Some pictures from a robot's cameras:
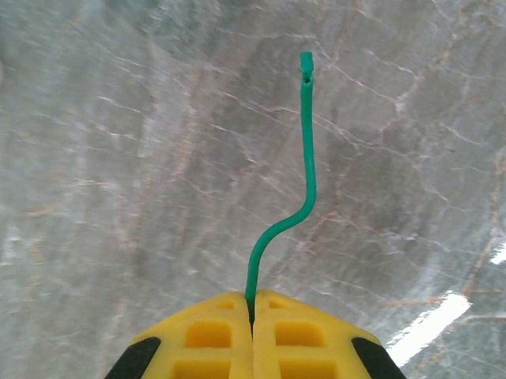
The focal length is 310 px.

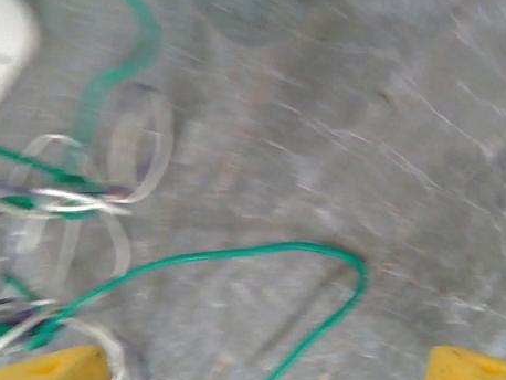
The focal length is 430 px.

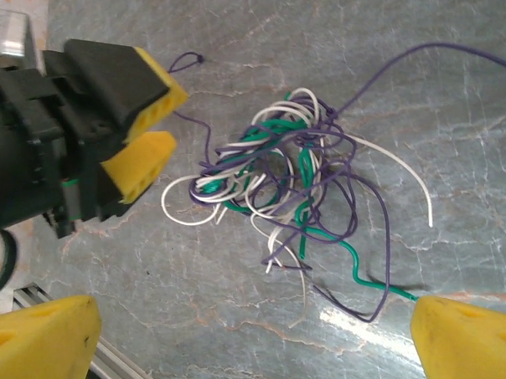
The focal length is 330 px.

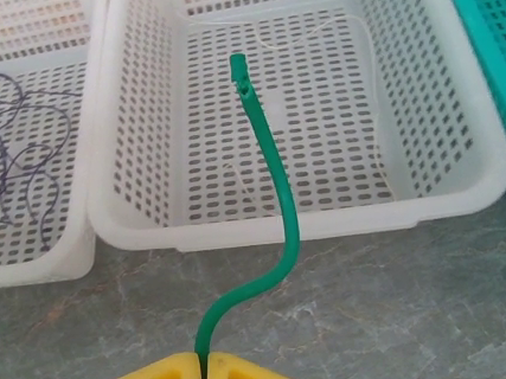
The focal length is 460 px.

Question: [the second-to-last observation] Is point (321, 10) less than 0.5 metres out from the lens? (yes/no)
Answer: Yes.

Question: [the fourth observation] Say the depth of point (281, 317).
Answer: 0.35 metres.

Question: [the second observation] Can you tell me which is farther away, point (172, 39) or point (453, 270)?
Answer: Point (172, 39).

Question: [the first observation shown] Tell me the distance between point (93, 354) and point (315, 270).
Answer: 0.14 metres.

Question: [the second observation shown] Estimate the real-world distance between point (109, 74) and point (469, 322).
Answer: 0.18 metres.

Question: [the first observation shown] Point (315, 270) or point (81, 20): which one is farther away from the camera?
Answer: Point (81, 20).

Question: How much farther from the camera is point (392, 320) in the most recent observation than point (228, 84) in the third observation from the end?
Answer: 0.17 metres.

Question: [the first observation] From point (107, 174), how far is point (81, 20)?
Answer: 0.08 metres.

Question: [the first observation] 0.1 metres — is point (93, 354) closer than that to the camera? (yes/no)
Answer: No.

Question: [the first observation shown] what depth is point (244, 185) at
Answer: 0.14 metres.

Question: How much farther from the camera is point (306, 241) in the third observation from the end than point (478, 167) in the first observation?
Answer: 0.05 metres.

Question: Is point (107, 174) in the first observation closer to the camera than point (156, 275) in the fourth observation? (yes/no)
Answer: Yes.

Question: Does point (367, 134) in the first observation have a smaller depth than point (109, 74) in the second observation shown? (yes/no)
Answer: Yes.

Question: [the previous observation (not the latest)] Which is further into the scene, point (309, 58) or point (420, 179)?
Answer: Point (309, 58).

